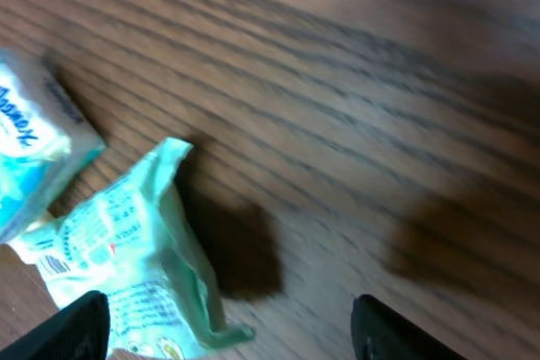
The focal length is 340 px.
Prompt: If this photo is mirrored horizontally, which side of the teal packet at (15, 140) will the soft teal-and-white plastic-wrapped packet at (119, 249) be on, right or left?
Response: left

Prompt: If the soft teal-and-white plastic-wrapped packet at (119, 249) is tapped gently on its right side as the camera sees it, so it shifts a bit, are the teal packet at (15, 140) and the soft teal-and-white plastic-wrapped packet at (119, 249) closer together or further apart afterwards?
Response: closer together

